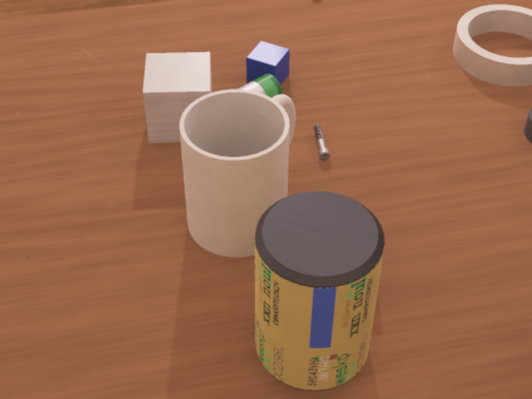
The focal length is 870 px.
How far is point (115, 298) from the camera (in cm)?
59.8
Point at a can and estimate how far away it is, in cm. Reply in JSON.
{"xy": [316, 288], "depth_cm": 47.1}
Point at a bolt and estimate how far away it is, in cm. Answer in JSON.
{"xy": [321, 144], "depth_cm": 70.2}
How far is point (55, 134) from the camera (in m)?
0.720
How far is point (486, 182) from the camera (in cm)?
68.2
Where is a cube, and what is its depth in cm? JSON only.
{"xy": [268, 62], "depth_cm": 74.4}
